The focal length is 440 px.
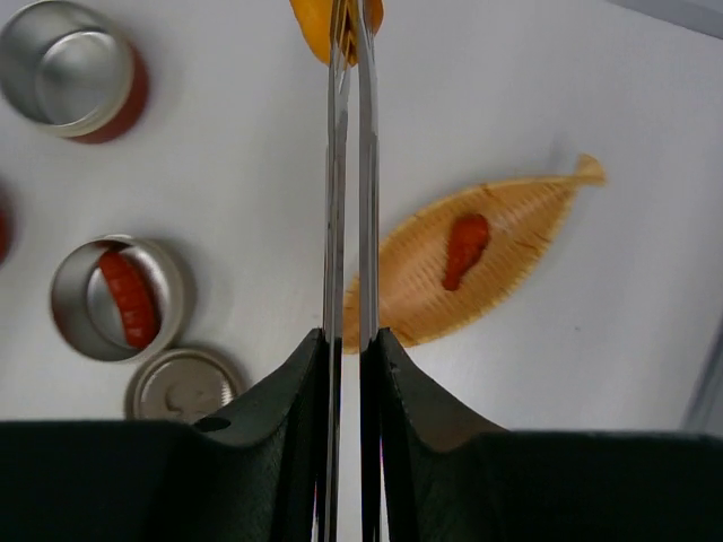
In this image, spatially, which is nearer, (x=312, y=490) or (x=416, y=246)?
(x=312, y=490)

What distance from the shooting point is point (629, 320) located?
41.0cm

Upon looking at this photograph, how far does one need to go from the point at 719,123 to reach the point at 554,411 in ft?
1.005

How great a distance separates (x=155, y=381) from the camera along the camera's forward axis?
0.421m

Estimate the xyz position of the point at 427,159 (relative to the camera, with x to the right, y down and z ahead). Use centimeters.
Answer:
(6.2, -10.8, 41.4)

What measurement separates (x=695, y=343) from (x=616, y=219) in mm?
138

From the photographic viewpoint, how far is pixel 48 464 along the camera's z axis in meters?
0.032

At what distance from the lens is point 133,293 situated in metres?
0.398

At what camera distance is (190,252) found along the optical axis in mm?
426

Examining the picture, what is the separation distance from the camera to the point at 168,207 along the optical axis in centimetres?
42.5

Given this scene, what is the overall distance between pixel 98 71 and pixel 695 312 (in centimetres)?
60.6

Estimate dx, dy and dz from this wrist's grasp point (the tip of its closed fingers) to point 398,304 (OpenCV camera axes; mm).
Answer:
(38, 7, 261)

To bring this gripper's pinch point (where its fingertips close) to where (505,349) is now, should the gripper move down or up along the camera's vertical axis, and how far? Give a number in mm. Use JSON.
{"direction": "down", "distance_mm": 50}

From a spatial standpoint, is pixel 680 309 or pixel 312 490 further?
pixel 680 309

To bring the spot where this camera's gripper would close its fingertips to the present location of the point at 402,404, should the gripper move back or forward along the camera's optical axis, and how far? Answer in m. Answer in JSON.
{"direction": "back", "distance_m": 0.066}

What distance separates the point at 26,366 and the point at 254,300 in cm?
24.0

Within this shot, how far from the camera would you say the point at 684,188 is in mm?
405

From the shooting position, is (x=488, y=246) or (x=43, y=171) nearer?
(x=488, y=246)

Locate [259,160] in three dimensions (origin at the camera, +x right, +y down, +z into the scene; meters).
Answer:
(-0.097, -0.108, 0.420)

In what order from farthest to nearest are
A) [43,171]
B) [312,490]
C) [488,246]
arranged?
[43,171], [488,246], [312,490]

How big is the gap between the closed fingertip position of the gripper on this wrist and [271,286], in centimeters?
28.6

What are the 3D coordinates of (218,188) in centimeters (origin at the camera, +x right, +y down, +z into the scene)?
(-13.7, -8.3, 42.3)

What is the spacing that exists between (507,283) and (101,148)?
1.330 ft

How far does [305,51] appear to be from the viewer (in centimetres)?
41.5

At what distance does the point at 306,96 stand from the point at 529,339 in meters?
0.310

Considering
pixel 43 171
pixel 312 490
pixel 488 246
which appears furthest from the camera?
pixel 43 171

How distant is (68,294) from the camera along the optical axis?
0.394 meters
